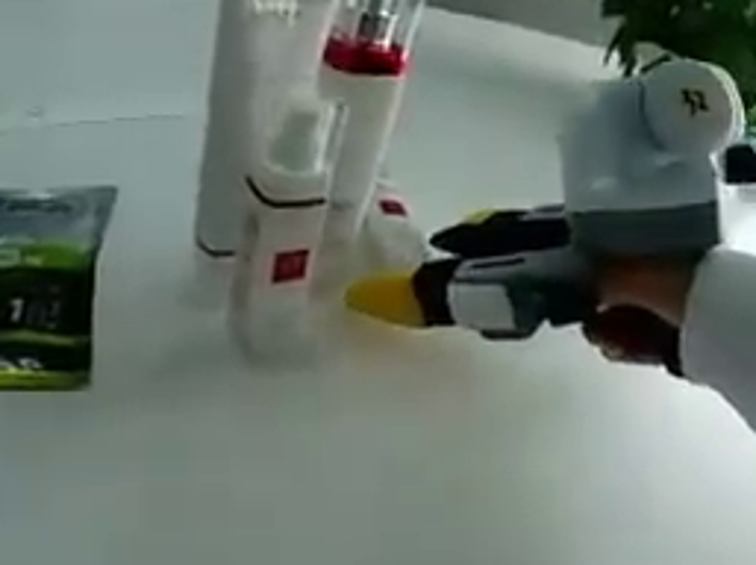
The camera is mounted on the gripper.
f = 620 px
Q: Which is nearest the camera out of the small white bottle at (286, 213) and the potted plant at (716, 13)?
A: It looks like the small white bottle is nearer.
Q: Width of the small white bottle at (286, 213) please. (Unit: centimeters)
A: Just about 3.0cm.
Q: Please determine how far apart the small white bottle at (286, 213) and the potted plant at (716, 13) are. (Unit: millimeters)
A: roughly 806mm
